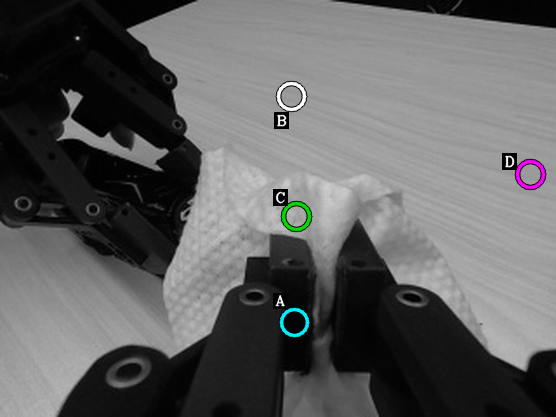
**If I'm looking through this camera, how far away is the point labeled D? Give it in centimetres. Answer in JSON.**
{"value_cm": 22.9}

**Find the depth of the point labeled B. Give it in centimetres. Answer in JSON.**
{"value_cm": 33.1}

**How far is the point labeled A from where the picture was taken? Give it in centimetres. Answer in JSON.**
{"value_cm": 7.8}

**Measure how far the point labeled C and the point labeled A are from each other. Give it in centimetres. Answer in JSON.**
{"value_cm": 2.6}

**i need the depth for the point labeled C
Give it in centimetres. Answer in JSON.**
{"value_cm": 9.2}

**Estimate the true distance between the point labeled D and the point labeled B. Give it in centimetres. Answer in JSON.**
{"value_cm": 19.1}

